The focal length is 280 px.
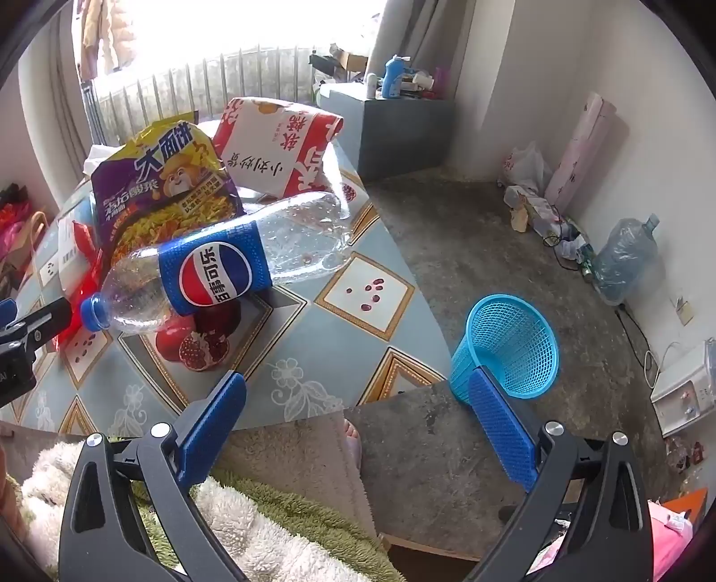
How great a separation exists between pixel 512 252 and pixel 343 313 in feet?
3.49

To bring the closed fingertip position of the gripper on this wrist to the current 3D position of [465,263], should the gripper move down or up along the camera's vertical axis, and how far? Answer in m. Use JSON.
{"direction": "up", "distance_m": 0.161}

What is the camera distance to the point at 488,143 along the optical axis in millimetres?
1142

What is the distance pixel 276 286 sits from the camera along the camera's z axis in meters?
0.25

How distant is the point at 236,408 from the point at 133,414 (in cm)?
16.9

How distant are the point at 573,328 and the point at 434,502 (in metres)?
0.81

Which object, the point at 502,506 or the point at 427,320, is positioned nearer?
the point at 427,320

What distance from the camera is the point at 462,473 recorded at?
55.5cm

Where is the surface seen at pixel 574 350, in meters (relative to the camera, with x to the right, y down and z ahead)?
(0.796, 0.192, 0.758)

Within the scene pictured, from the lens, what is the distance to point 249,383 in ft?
0.63

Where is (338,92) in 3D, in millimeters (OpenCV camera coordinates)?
(-78, -914, 982)

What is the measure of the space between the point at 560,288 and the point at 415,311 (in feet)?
3.49

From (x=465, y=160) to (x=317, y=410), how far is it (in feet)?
5.00

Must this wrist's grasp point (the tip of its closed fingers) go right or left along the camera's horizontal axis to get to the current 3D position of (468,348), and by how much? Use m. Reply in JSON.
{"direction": "right", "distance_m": 0.245}

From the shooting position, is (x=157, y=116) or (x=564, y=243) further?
(x=157, y=116)

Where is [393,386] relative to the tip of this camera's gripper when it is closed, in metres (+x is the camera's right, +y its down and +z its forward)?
(0.028, 0.031, 0.072)

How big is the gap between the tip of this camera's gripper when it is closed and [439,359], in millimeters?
113

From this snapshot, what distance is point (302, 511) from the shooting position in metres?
0.15

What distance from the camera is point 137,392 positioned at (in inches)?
6.78

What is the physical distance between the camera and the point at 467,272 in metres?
0.94

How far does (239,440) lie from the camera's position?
6.62 inches

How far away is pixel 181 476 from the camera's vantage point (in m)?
0.05

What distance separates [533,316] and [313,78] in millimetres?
2439

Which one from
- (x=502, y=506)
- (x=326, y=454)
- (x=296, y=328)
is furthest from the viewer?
(x=502, y=506)

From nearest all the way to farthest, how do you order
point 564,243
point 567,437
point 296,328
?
1. point 567,437
2. point 296,328
3. point 564,243

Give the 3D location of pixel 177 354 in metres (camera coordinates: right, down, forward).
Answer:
(-0.148, 0.048, 0.193)

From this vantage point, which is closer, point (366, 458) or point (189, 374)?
point (189, 374)
